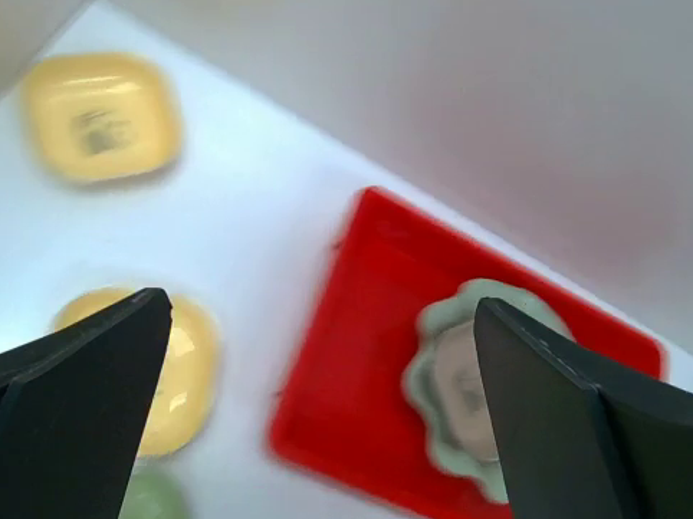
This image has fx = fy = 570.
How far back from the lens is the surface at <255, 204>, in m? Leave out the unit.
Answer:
0.622
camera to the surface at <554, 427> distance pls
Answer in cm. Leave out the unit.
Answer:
9.5
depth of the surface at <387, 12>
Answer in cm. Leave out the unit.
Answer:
51.5
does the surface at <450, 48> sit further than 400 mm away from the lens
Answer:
yes
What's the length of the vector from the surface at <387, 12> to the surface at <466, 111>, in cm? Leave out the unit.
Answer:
13.3
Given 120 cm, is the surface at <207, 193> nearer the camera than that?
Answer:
yes
